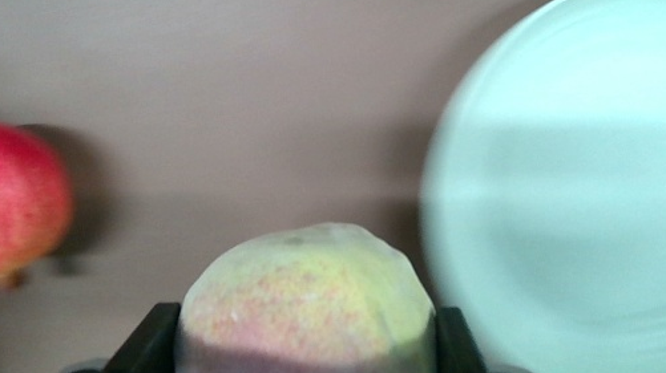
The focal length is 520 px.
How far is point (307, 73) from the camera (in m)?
0.279
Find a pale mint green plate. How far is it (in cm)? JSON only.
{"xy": [596, 181], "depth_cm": 27.7}
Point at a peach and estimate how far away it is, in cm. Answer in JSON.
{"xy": [306, 340], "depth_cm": 12.1}
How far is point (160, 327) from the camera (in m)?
0.137
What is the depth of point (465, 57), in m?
0.274
